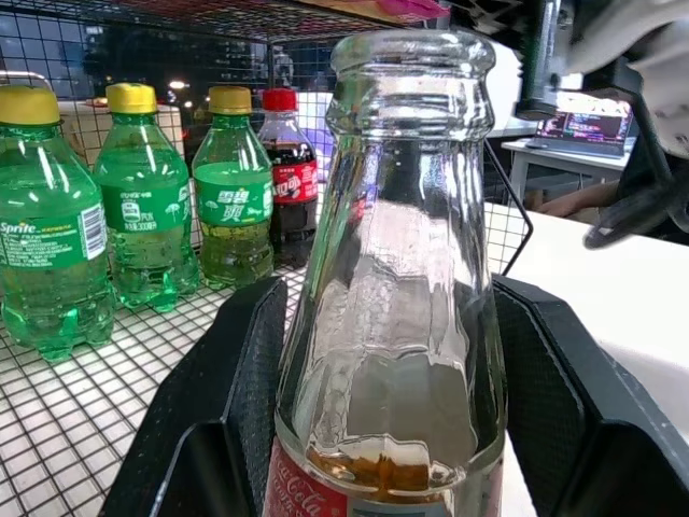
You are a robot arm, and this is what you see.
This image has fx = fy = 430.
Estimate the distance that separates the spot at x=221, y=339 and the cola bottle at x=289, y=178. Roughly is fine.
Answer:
~319 millimetres
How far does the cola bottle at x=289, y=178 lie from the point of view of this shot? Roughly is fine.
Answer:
~380 millimetres
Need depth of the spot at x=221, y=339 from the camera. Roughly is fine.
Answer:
~74 millimetres
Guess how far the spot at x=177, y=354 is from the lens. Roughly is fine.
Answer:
~289 millimetres
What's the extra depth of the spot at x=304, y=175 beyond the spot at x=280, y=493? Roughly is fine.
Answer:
~309 millimetres
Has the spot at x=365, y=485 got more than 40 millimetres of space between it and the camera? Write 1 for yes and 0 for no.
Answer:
1
